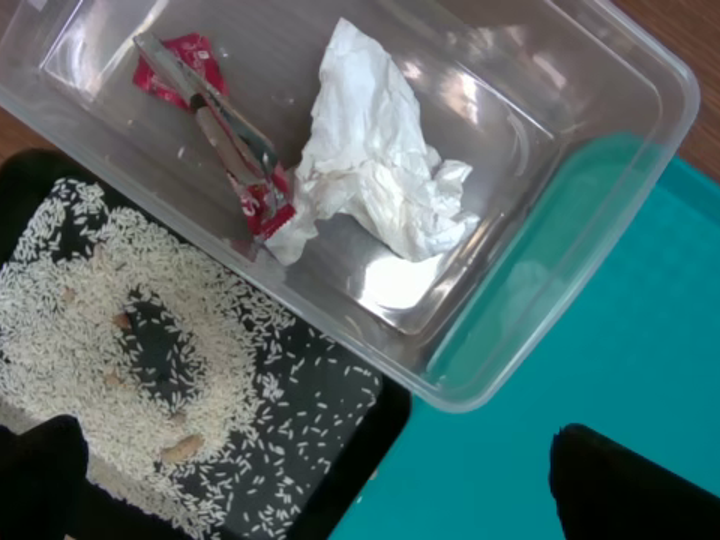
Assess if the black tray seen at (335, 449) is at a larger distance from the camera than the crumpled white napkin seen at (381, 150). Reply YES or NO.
YES.
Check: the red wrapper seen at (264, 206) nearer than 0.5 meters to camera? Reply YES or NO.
YES.
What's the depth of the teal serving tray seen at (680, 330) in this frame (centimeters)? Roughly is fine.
34
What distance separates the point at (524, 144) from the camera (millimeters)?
315
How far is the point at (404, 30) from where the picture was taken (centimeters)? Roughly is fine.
30
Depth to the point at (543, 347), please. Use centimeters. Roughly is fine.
33
